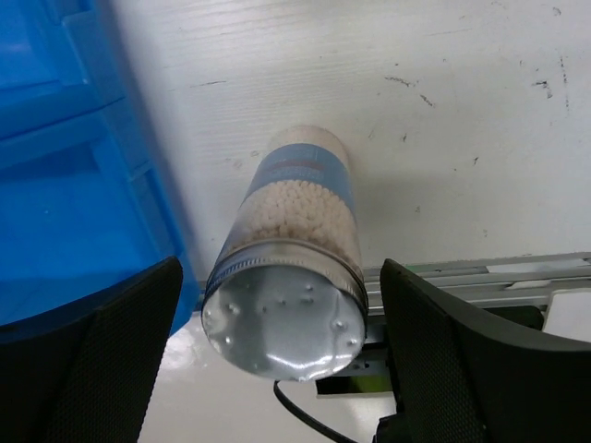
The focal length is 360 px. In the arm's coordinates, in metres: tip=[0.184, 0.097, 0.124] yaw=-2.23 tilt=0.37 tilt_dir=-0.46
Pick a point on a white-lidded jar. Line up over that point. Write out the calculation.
White-lidded jar: pixel (286, 304)
Where the gripper would land: (280, 267)
Gap right in the image ≈ 0.006 m
Gap up in the image ≈ 0.010 m (measured parallel to the ground, though from here the point appears below the landing spot)
Image right, in the arm's axes = (cos(yaw), sin(yaw)) = (cos(-2.23), sin(-2.23)) = (-0.612, -0.790)
Image up, in the arm's axes = (-sin(yaw), cos(yaw)) = (0.790, -0.612)
Move = gap right × image right + gap up × image up = 0.006 × (-0.612, -0.790) + 0.010 × (0.790, -0.612) = (0.004, -0.011) m
New position = tip + move = (0.184, 0.097) + (0.004, -0.011) = (0.188, 0.086) m
Distance to move = √(0.004² + (-0.011)²) = 0.012 m
Lined up already (within 0.02 m)? 0.012 < 0.02, so yes
